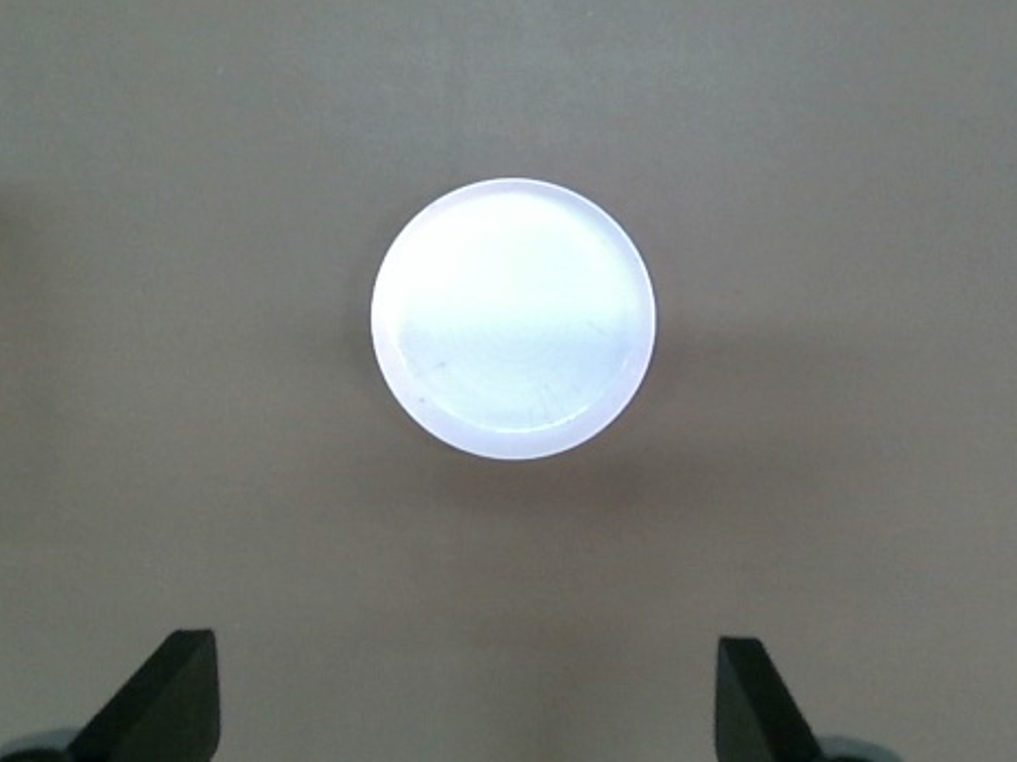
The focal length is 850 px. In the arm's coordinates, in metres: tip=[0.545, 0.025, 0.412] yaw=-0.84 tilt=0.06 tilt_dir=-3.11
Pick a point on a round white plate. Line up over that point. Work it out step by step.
Round white plate: pixel (512, 317)
Where the gripper would land: (530, 340)
Offset right in the picture: about -0.011 m
Offset up in the picture: about 0.016 m
Picture right, in the arm's axes = (cos(yaw), sin(yaw)) = (cos(-0.84), sin(-0.84)) = (0.667, -0.745)
Picture up, in the arm's axes = (-sin(yaw), cos(yaw)) = (0.745, 0.667)
Move = offset right * picture right + offset up * picture up = -0.011 * (0.667, -0.745) + 0.016 * (0.745, 0.667) = (0.005, 0.019) m
New position = tip + move = (0.545, 0.025) + (0.005, 0.019) = (0.550, 0.044) m
Distance to move = sqrt(0.005^2 + 0.019^2) = 0.01965 m
Lined up to begin with (within 0.02 m)? 0.01965 < 0.02, so yes
